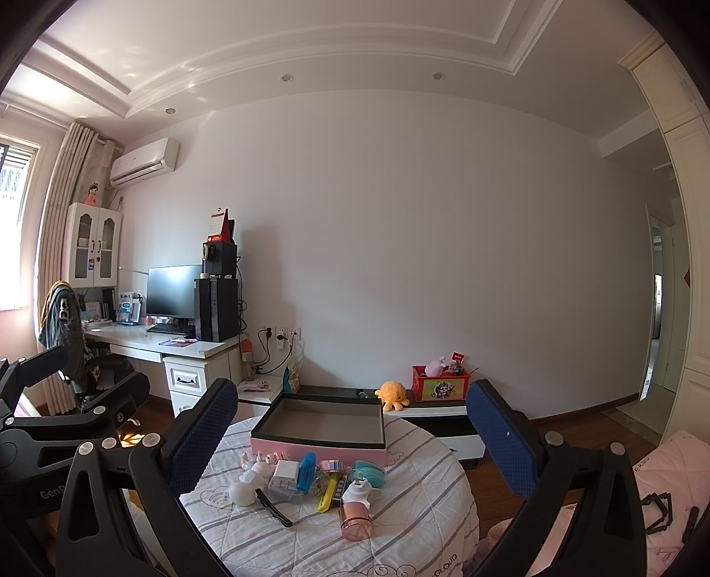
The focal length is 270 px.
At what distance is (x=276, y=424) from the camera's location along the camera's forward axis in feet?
2.060

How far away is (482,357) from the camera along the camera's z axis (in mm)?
1663

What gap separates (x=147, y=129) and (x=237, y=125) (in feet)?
3.581

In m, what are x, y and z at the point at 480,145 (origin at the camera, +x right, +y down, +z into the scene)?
(0.959, -1.163, 1.600)

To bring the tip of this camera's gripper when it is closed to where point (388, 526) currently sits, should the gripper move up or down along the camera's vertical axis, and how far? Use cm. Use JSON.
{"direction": "down", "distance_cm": 30.2}

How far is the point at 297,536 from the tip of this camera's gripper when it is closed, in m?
0.346

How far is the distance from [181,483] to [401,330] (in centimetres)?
167.5

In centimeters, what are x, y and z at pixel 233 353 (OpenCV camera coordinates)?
(-70.1, 29.8, 153.0)

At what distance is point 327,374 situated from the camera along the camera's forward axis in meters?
1.727

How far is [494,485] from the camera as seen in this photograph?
1.122m

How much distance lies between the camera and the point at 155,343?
51.07 inches

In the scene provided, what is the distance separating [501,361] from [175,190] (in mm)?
2793

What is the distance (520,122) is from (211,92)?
2482mm

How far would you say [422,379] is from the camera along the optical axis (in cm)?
148.7

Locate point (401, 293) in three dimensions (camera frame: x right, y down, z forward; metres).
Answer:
(0.319, -0.065, 1.683)

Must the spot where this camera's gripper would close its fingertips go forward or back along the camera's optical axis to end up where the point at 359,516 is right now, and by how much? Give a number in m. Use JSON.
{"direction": "forward", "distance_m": 0.173}

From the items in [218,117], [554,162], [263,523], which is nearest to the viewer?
[263,523]

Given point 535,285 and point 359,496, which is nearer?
point 359,496

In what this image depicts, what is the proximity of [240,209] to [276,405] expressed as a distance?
4.996 ft

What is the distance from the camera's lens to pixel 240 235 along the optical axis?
1.732 meters

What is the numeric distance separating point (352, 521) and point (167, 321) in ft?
6.457

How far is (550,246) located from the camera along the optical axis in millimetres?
1598

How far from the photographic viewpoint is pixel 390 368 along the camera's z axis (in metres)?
1.702

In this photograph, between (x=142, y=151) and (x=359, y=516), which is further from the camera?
(x=142, y=151)

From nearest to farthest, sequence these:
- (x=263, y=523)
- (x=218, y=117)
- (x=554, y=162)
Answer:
(x=263, y=523), (x=554, y=162), (x=218, y=117)

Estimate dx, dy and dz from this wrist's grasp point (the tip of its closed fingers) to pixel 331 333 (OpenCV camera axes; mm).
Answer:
(-116, 146, 1587)
